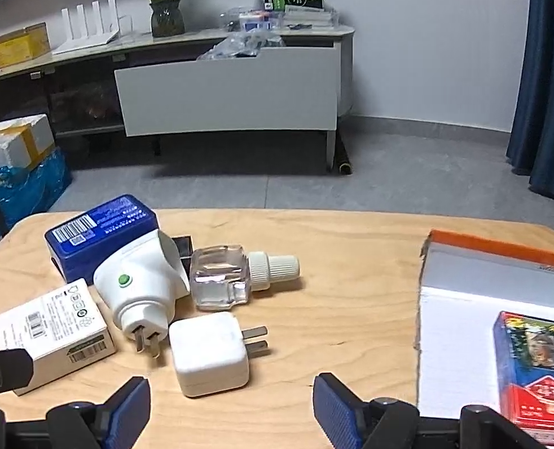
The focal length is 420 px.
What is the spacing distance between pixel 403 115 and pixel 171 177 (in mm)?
898

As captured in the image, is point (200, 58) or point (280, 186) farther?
point (280, 186)

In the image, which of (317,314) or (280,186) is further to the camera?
(280,186)

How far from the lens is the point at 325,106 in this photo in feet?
3.555

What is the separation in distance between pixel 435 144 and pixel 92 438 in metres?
1.646

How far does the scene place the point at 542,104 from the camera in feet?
3.948

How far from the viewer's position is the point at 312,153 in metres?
1.407

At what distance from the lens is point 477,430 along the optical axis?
7.3cm

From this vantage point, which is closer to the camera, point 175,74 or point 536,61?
point 175,74

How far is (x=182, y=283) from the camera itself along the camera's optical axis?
0.854ft

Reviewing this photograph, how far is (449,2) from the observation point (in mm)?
1259

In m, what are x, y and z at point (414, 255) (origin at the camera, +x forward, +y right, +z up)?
(0.328, 0.112, -0.023)

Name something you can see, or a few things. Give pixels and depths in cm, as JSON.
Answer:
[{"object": "red-blue pack", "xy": [541, 378], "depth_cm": 19.7}, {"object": "orange-rimmed white tray", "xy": [544, 263], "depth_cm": 25.7}, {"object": "TV cabinet", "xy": [228, 80], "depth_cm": 105.4}]

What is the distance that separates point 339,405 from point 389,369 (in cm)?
14.8

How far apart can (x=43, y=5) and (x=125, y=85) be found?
0.701m

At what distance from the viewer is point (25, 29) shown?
119.4cm

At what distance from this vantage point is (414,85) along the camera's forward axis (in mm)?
1466

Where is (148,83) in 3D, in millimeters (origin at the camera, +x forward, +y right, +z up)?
(1055, -335, 391)
